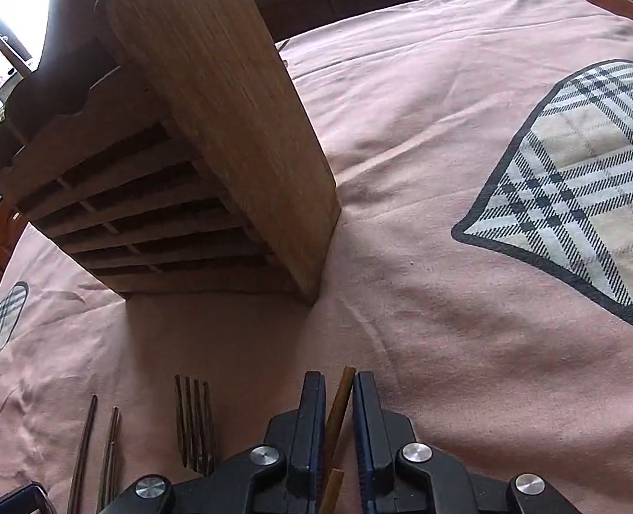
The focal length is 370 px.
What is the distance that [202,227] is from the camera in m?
0.129

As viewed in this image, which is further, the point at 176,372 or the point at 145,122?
the point at 176,372

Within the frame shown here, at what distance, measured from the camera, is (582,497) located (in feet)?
0.225

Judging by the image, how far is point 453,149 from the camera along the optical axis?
0.177 meters

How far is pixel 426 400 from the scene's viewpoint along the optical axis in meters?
0.110

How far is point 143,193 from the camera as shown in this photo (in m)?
0.119

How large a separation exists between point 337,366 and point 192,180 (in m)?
0.082

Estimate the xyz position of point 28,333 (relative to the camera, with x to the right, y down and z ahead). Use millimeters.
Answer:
(-257, 60, 250)

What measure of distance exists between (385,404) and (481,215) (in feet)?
0.287

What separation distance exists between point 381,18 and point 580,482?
0.435 m

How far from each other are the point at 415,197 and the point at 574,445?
124 millimetres

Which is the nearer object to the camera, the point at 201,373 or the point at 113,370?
the point at 201,373

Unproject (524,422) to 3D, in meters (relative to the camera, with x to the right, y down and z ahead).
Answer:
(0.063, 0.049, 0.092)

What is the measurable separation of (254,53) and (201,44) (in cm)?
2.7

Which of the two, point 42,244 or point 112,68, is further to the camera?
point 42,244

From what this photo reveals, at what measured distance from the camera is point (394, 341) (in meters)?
0.129

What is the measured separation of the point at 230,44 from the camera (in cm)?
10.3

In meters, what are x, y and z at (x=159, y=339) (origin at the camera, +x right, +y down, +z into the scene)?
(-0.082, 0.042, 0.177)

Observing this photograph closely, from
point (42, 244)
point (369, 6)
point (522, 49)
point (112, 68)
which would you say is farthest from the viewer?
point (369, 6)

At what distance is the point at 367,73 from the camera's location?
26.5 cm

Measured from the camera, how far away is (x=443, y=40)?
10.35 inches

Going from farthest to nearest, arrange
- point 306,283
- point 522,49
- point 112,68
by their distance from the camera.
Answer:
point 522,49 → point 306,283 → point 112,68

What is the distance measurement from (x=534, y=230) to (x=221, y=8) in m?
0.140
